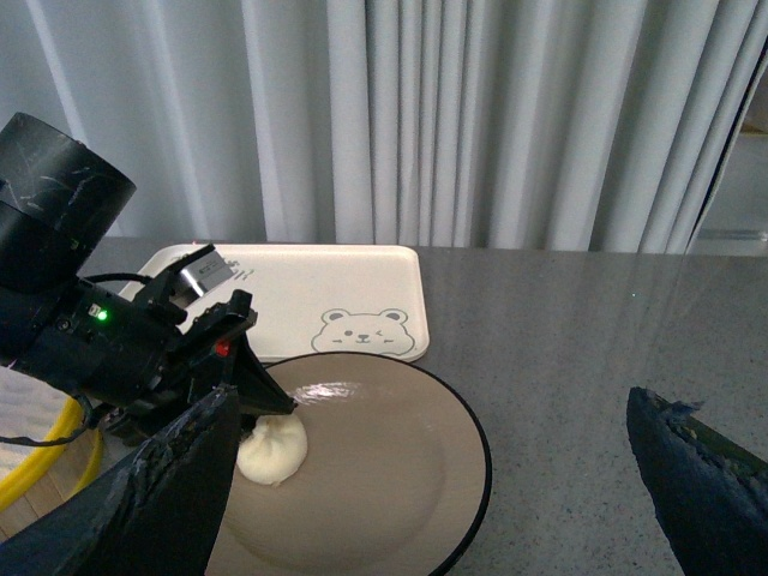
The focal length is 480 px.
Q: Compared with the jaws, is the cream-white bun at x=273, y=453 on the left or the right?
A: left
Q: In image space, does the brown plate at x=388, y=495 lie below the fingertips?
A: yes
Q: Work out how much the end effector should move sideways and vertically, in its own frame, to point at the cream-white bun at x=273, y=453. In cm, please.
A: 8.7 cm left, 19.5 cm down
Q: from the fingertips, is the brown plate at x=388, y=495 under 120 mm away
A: no
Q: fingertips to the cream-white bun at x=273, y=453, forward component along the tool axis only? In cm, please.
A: approx. 15.8 cm
